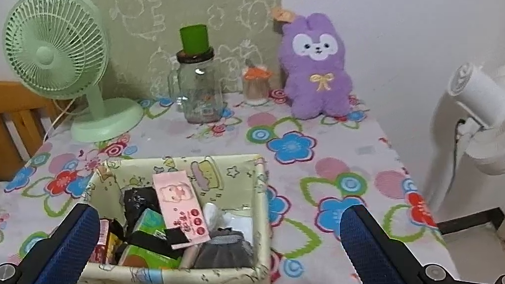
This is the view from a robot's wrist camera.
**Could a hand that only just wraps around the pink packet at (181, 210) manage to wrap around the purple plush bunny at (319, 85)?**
no

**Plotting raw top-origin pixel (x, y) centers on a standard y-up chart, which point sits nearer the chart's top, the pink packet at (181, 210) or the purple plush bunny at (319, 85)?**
the pink packet

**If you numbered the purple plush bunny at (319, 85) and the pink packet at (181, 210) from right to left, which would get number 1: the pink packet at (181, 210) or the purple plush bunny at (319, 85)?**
the purple plush bunny

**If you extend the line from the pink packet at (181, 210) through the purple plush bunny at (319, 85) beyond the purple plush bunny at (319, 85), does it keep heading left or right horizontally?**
right

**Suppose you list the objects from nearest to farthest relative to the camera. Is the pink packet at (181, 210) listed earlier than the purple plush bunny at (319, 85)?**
yes

